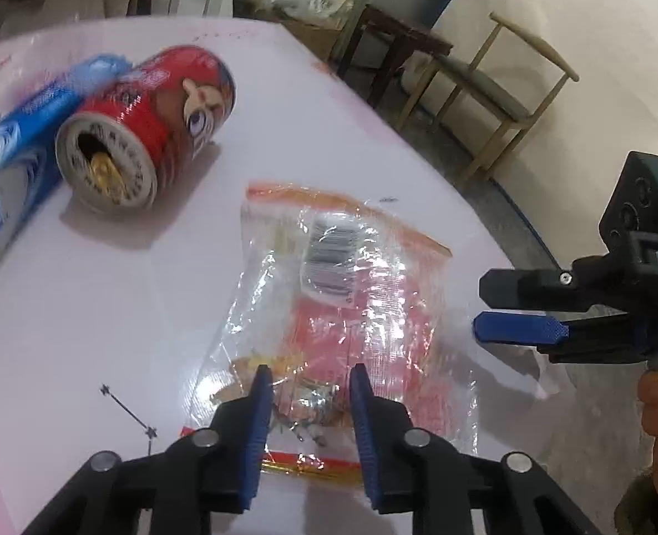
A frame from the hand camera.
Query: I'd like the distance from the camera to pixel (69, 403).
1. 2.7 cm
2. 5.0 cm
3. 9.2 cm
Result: 3. 9.2 cm
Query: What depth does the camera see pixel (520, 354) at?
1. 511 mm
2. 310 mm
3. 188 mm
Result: 3. 188 mm
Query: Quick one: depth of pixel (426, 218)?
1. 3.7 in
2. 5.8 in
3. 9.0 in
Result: 3. 9.0 in
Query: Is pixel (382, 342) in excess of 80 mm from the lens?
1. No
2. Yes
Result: 2. Yes
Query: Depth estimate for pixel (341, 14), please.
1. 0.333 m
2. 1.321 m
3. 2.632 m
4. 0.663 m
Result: 2. 1.321 m
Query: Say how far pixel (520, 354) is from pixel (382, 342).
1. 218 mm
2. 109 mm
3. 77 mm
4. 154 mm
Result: 2. 109 mm
